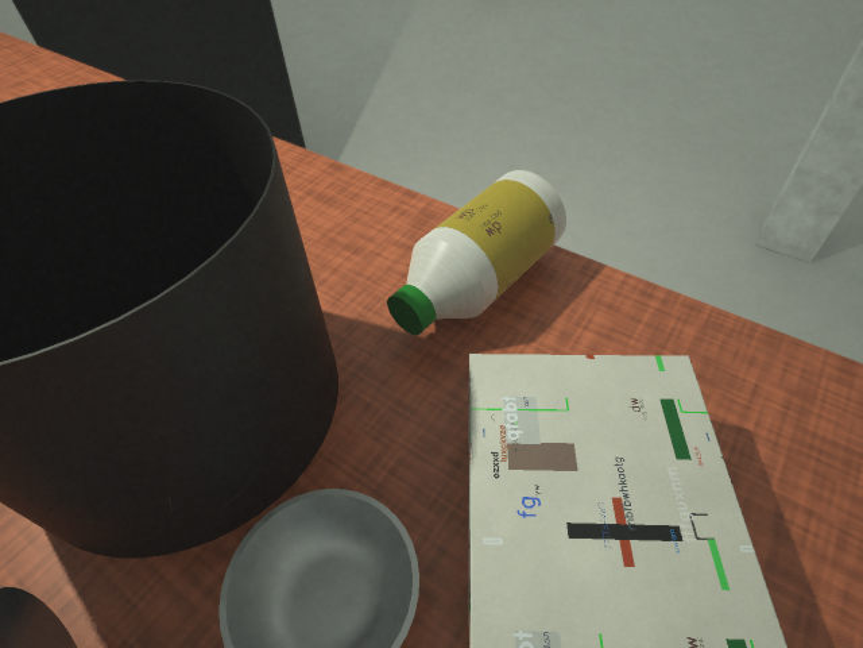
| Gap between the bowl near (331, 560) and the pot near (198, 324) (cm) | 1.7 |
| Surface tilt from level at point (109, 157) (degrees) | 90 |
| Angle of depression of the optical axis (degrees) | 49 |
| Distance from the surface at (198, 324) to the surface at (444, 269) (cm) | 16.8 |
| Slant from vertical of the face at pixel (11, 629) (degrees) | 0 |
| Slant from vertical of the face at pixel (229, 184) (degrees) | 0 |
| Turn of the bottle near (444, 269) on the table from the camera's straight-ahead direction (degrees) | 44 |
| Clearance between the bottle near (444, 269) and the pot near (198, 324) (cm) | 4.1 |
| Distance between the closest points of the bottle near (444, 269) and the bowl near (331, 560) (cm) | 10.7 |
